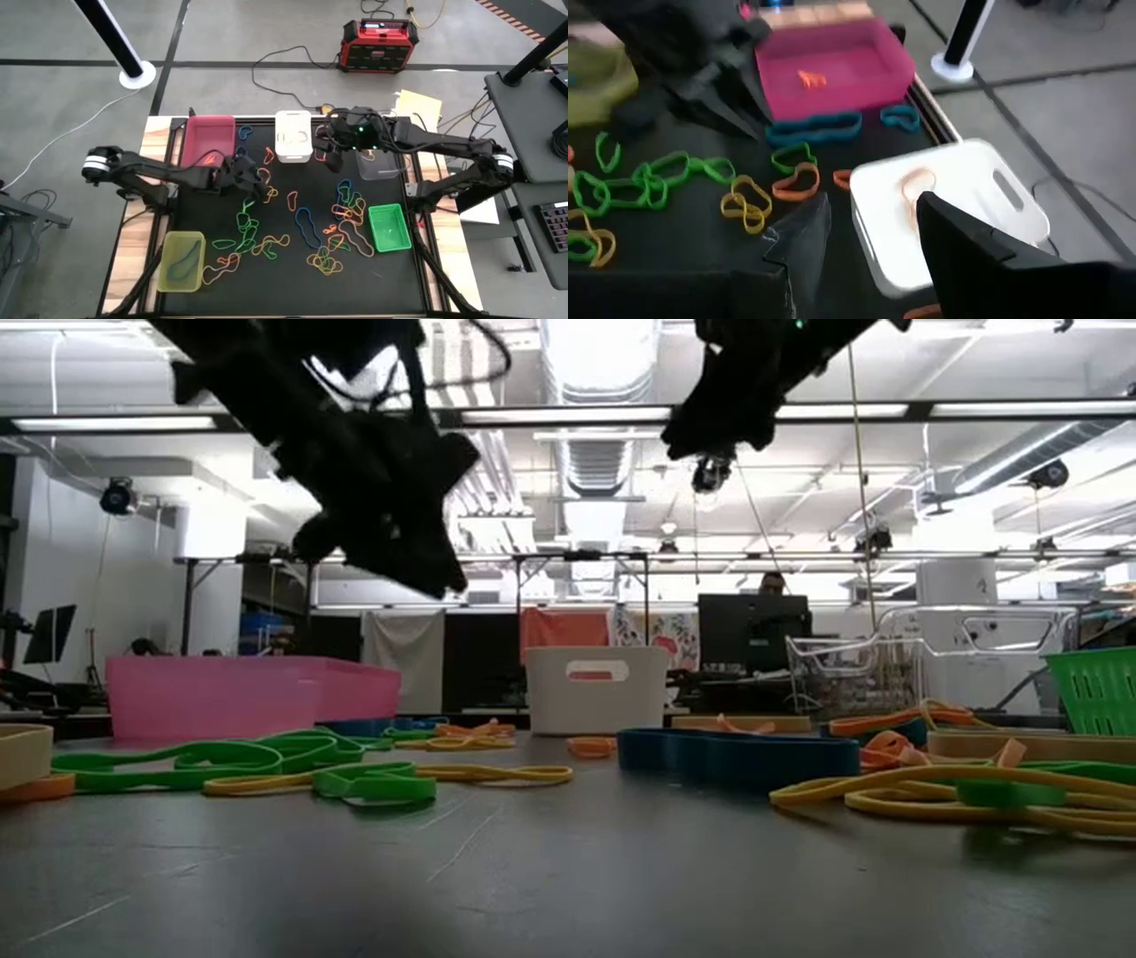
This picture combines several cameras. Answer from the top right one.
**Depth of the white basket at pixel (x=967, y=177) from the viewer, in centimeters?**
38.8 cm

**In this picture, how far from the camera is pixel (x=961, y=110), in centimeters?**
178.2 cm

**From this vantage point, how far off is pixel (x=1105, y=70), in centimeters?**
214.5 cm

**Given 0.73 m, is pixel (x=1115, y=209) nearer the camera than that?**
No

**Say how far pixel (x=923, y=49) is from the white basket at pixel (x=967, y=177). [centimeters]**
199.8 cm

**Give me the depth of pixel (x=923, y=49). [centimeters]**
216.0 cm

